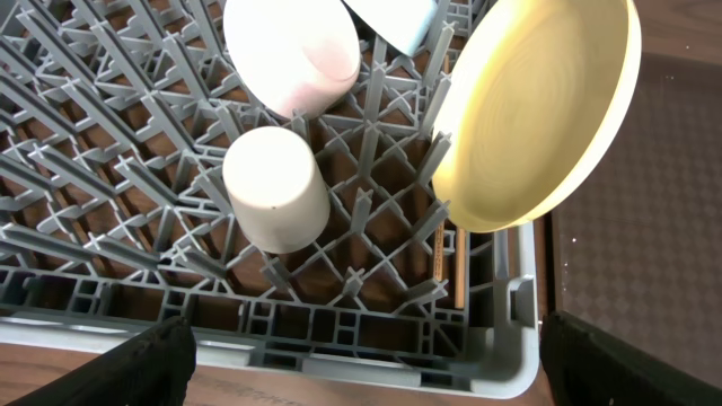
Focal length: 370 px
remaining fingertip advance to the small white cup located at (272,174)? Reply in plain English.
Answer: The approach-axis offset between the TCP and the small white cup located at (272,174) is 0.139 metres.
If I wanted my jaws lined up with the small white cup located at (272,174), how far would I slide sideways? Reply in plain English.
Answer: Relative to the jaws, the side-to-side position of the small white cup located at (272,174) is 0.056 metres left.
